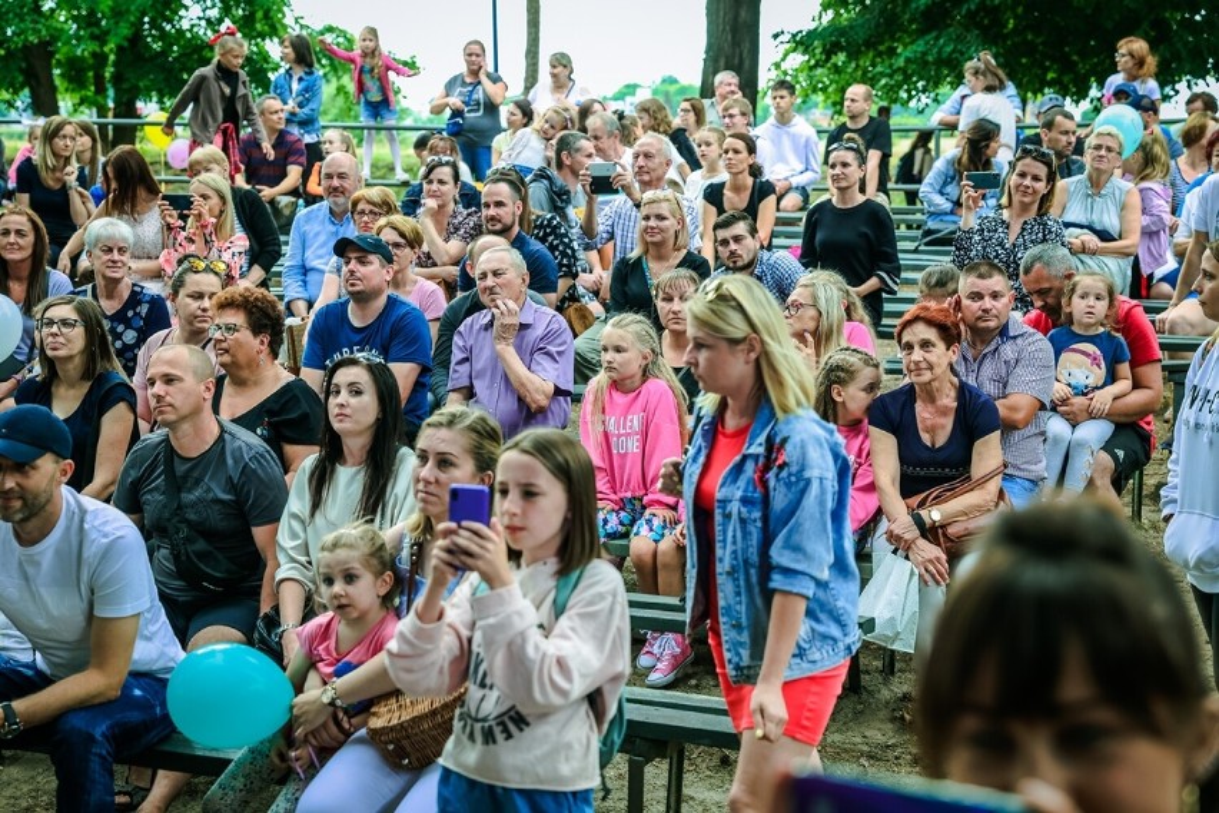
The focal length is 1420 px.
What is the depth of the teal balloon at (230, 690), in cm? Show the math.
Edges: (166, 696), (294, 696)
Actual size: about 35.0 cm
Size in pixels = 294 - 166 = 128 px
Distance from the camera = focal length * actual size / size in pixels = 1420 * 35.0 / 128 = 388.3 cm
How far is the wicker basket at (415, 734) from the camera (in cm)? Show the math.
Edges: (365, 728), (452, 728)
Actual size: about 23.0 cm
Size in pixels = 452 - 365 = 87 px
Distance from the camera = focal length * actual size / size in pixels = 1420 * 23.0 / 87 = 375.4 cm
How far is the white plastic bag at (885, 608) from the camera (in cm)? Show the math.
Edges: (894, 552), (884, 647)
Actual size: about 35.2 cm
Size in pixels = sqrt((894 - 884)^2 + (647 - 552)^2) = 96 px
Distance from the camera = focal length * actual size / size in pixels = 1420 * 35.2 / 96 = 520.7 cm
